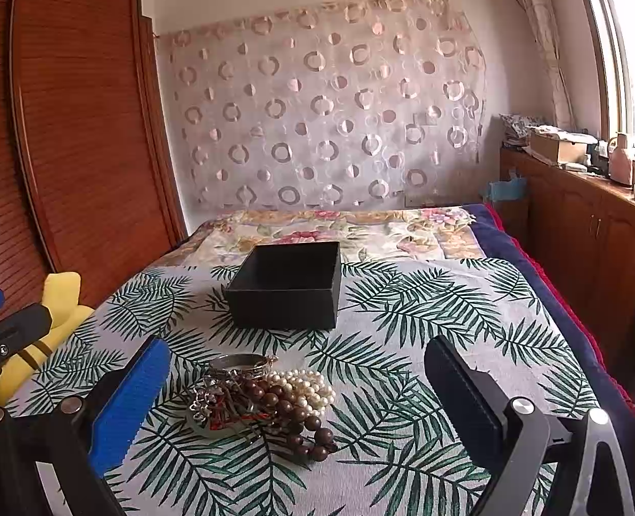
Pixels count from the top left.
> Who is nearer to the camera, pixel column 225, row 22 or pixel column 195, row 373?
pixel column 195, row 373
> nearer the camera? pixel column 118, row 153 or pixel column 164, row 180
pixel column 118, row 153
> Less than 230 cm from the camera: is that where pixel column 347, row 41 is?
yes
